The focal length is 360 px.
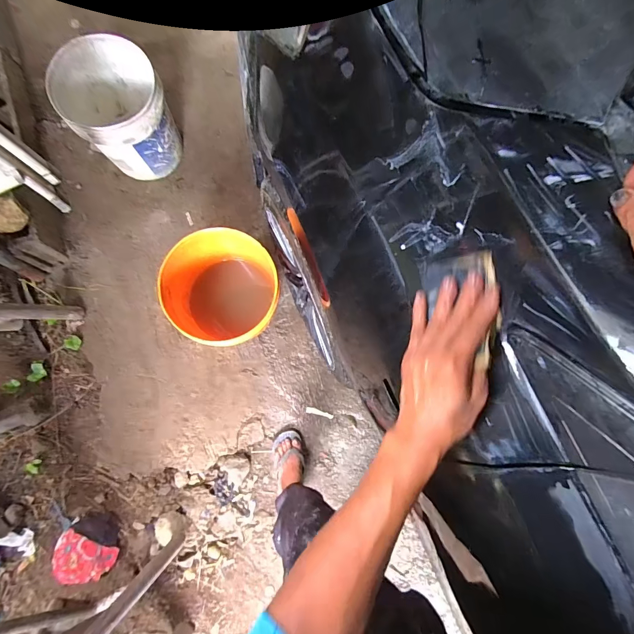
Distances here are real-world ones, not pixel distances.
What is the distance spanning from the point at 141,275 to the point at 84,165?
1.535ft

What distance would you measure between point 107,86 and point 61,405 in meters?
1.058

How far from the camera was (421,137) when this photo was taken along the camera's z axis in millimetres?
378

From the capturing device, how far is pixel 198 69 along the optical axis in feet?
4.647

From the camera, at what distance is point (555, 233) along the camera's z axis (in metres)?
0.286

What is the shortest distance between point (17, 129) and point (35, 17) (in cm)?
52.0

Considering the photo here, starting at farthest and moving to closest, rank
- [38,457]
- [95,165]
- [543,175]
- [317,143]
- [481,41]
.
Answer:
[95,165] > [38,457] > [317,143] > [481,41] > [543,175]

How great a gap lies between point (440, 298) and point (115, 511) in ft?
4.190

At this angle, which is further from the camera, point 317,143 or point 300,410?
point 300,410

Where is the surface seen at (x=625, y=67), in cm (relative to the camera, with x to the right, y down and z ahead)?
(26.5, -21.5, 30.9)

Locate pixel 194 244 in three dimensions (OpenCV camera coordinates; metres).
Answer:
(-0.343, -0.203, 1.005)

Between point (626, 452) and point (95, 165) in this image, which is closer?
point (626, 452)

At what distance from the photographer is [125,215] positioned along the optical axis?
126.9cm

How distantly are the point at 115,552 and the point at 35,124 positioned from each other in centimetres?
151.4

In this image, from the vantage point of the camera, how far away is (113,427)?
3.801 ft

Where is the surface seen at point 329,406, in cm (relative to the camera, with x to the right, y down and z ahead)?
(4.3, 30.7, 122.7)

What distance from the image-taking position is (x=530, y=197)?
0.978 feet

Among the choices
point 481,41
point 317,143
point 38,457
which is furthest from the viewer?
point 38,457

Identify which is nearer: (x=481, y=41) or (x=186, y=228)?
(x=481, y=41)

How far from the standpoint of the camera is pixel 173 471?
1.195 meters

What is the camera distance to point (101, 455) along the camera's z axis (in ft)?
3.760

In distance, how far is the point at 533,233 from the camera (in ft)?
0.977

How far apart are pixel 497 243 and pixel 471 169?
7.6cm
